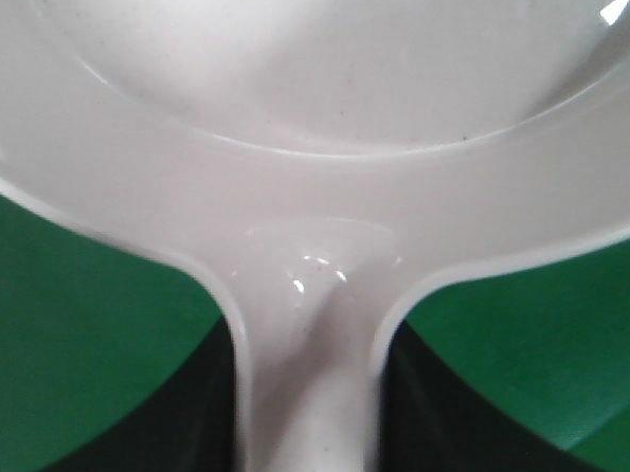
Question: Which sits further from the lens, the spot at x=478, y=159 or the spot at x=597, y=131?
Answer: The spot at x=478, y=159

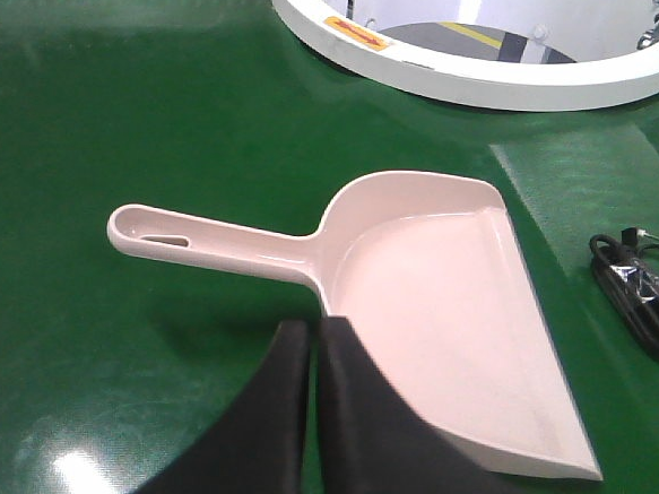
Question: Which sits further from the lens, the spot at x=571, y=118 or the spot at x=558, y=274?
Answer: The spot at x=571, y=118

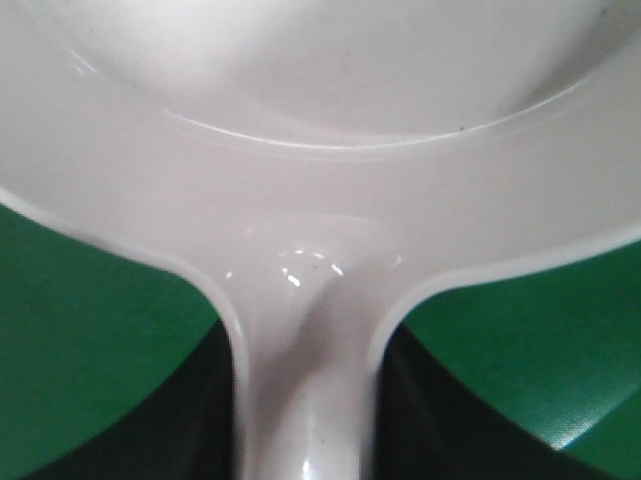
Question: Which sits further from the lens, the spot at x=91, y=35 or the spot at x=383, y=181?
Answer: The spot at x=383, y=181

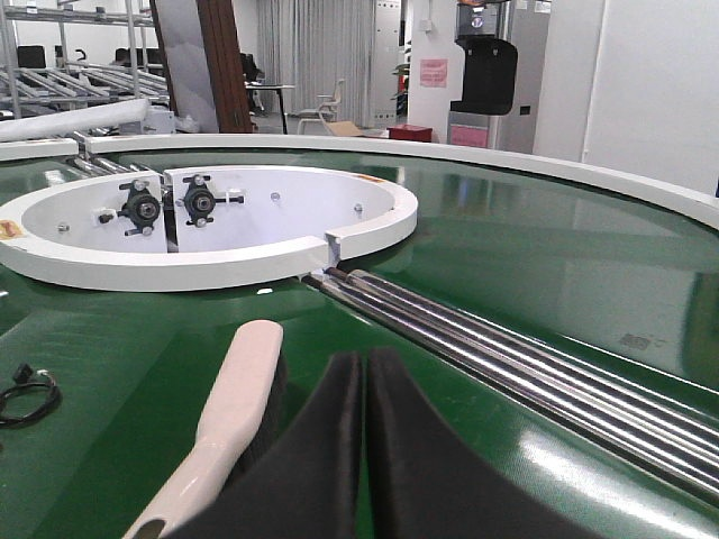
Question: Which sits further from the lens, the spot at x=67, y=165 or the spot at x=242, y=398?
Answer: The spot at x=67, y=165

